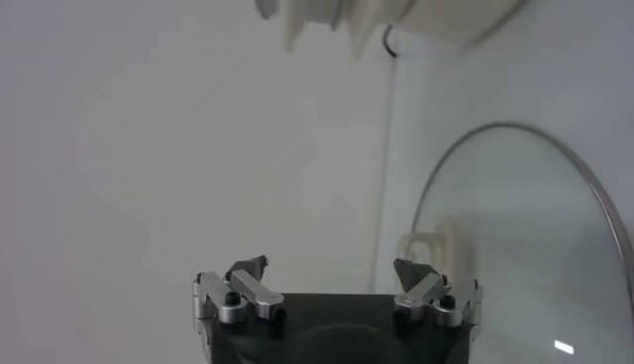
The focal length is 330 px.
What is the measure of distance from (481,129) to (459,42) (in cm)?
8.7

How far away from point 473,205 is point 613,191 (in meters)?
0.13

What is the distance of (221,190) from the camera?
0.59m

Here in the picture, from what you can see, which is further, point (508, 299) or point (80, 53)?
point (80, 53)

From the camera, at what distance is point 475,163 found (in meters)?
0.30

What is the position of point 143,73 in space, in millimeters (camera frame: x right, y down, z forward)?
(-323, -202, 595)

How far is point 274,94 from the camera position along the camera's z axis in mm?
606

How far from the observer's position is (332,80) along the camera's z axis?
61.0 centimetres

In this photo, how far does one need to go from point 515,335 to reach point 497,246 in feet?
0.21

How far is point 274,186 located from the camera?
59.6 centimetres

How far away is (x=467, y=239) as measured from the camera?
11.98 inches

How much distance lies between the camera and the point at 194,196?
58.7 cm

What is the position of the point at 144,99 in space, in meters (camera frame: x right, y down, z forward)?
(-0.319, -0.154, 0.592)

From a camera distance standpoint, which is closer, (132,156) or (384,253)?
(384,253)

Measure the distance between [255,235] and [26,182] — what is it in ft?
1.36

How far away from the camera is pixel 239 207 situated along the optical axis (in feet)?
1.94

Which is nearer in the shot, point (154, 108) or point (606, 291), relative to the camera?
point (606, 291)

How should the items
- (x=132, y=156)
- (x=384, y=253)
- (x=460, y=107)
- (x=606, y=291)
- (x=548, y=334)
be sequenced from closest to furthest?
(x=606, y=291) < (x=548, y=334) < (x=460, y=107) < (x=384, y=253) < (x=132, y=156)

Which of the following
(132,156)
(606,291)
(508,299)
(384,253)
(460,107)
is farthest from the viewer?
(132,156)

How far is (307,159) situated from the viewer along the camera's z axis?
0.60m

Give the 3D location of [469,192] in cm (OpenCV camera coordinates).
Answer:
(14.3, 0.8, 31.0)

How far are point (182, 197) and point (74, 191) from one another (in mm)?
190

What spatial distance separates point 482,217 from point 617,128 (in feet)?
0.41
